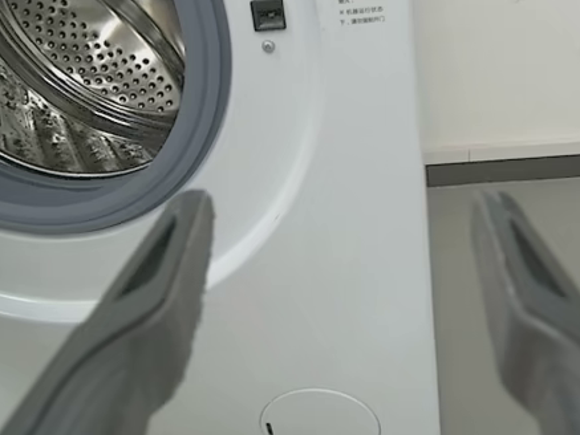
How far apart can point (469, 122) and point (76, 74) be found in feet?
1.99

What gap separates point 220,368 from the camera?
0.60m

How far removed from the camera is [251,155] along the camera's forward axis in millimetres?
497

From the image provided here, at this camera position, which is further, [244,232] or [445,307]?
[445,307]

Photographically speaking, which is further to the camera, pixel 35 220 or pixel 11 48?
pixel 11 48

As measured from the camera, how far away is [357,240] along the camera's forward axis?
50.5 centimetres

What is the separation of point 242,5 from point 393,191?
0.17 meters

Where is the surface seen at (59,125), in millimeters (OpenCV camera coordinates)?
(-275, -112, 793)

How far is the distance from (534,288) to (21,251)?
0.56m

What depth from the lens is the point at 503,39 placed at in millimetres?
972

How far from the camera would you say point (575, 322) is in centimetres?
8.0

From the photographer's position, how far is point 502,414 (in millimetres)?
715

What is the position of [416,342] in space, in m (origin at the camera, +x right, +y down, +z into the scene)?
(0.105, 0.104, 0.554)

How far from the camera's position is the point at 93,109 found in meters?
0.82

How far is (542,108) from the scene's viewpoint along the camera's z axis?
40.21 inches

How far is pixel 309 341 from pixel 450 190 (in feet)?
2.05

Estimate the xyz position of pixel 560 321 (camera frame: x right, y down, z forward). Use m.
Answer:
(0.034, 0.013, 0.081)

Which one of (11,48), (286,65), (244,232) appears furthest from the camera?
(11,48)

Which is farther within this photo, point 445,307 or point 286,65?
point 445,307

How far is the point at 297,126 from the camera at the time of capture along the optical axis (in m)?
0.48

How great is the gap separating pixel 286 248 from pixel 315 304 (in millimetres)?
60

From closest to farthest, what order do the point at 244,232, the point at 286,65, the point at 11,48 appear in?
the point at 286,65 → the point at 244,232 → the point at 11,48

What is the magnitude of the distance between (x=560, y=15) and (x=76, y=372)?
1016mm
